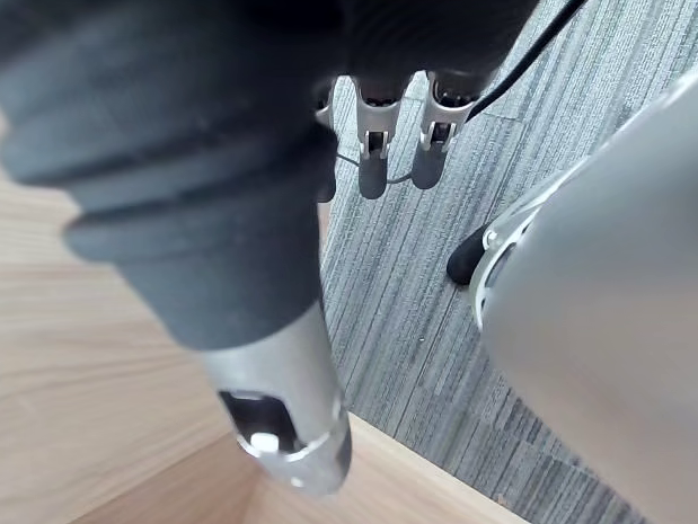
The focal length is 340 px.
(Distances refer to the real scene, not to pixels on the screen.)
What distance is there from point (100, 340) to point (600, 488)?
2.287 ft

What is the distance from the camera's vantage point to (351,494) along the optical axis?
585 mm

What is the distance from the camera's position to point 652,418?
0.363ft

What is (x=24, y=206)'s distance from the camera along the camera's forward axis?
0.775ft

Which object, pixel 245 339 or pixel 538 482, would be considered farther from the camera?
pixel 538 482

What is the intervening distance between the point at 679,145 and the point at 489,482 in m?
0.632

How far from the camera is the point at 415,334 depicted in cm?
62.7

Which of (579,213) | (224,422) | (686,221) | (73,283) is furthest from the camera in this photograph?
(224,422)

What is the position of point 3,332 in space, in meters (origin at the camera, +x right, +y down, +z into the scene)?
(-0.254, 0.052, 0.236)

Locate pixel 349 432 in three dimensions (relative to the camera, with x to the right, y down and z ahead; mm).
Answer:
(0, 44, 86)

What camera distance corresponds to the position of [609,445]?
5.00 inches

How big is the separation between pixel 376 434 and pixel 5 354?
55.4cm

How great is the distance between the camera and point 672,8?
515 millimetres

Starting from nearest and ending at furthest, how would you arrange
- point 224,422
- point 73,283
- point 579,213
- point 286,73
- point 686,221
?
1. point 286,73
2. point 686,221
3. point 579,213
4. point 73,283
5. point 224,422

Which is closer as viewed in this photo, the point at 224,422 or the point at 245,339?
the point at 245,339

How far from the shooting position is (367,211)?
0.675 metres

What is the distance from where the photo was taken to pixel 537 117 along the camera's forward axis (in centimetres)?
57.9

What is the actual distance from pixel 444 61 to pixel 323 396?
0.076 meters

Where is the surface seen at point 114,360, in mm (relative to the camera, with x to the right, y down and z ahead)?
(-227, 95, 318)

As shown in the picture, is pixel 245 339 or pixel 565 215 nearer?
pixel 245 339

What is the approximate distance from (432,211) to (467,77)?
0.544m

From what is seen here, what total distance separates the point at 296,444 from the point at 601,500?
67.2cm

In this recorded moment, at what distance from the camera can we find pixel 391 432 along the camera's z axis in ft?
2.077
